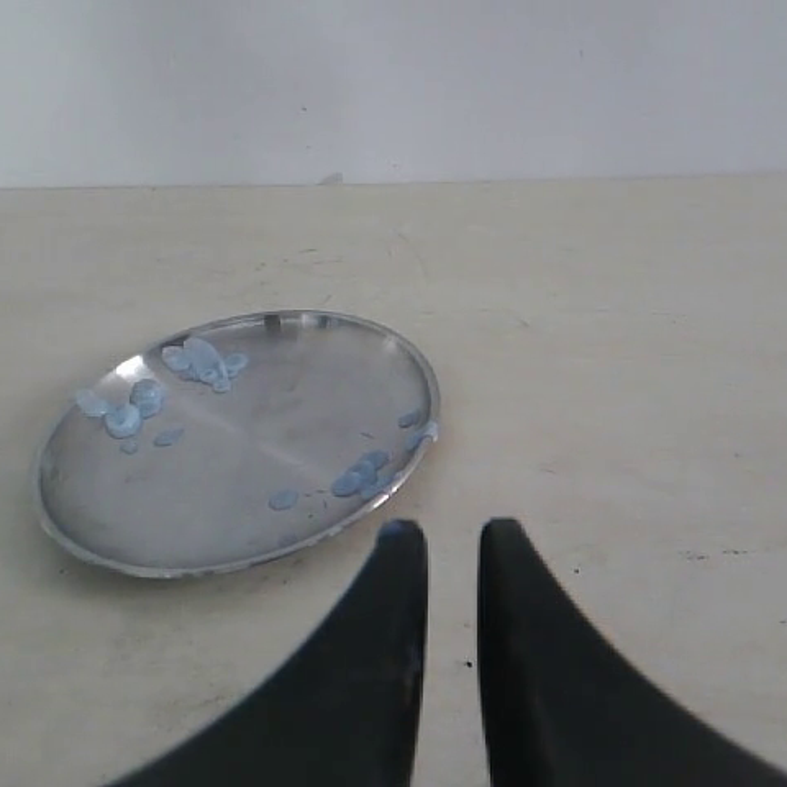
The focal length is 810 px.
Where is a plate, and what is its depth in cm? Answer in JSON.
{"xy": [294, 418], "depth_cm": 41.8}
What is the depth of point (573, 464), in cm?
37.5
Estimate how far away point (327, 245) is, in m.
0.596
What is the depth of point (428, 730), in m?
0.088
